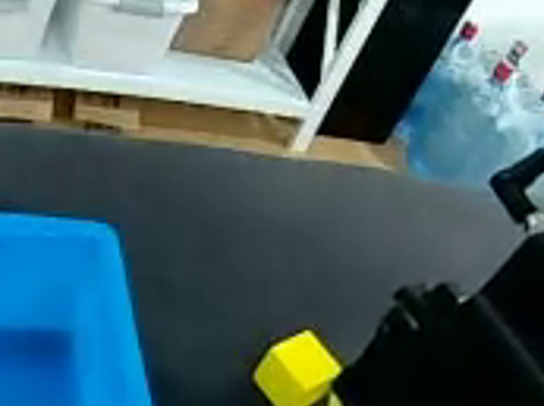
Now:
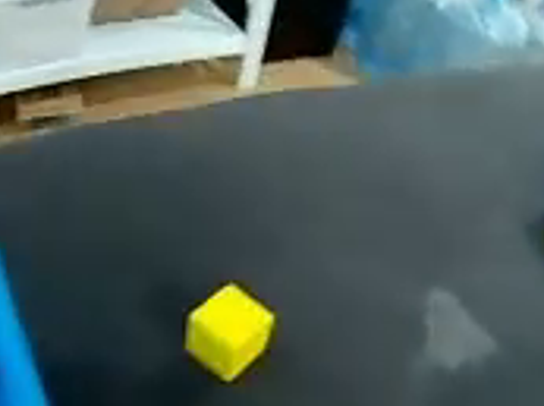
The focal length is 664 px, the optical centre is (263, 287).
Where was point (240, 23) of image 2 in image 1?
[307, 89]
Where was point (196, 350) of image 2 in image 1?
[263, 382]
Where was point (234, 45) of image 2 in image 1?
[295, 108]
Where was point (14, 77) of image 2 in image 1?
[83, 75]
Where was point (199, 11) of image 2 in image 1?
[271, 65]
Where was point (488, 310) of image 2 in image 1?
out of view
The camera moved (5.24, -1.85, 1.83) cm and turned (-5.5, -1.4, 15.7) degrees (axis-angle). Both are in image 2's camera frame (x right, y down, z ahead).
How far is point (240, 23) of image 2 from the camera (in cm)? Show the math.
In image 1: (307, 89)
Lens distortion: too large to triangulate
Depth ≈ 184.5 cm
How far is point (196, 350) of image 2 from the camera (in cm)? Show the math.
In image 1: (263, 382)
Lens distortion: small
With the camera's turn undone = (263, 382) rotated by (5.5, 1.4, -15.7) degrees = (296, 313)
Shift in x = 296 − 196 = 100 px
Pixels from centre = 296 − 263 = 33 px
Depth = (focal length × move right − pixels from centre × move ahead) ÷ shift = (664 × 5.24 − 33 × 1.83) ÷ 100 = (3479.36 − 60.39) ÷ 100 = 3418.97 ÷ 100 = 34.2 cm
